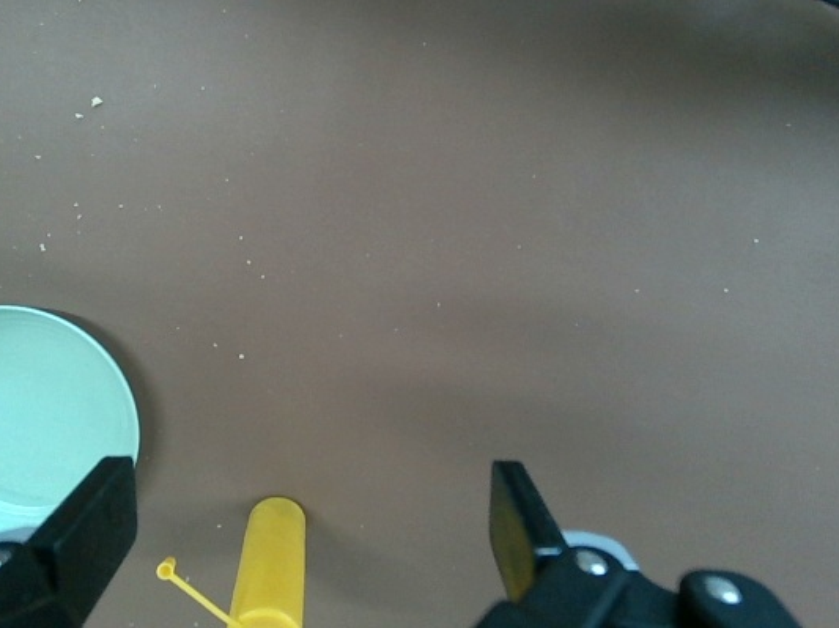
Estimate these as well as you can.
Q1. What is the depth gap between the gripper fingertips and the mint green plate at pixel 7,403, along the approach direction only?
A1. 32.1 cm

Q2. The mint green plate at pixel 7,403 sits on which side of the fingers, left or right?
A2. left

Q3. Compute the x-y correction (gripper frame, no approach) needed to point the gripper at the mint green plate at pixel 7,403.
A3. left: 27.4 cm; down: 10.1 cm

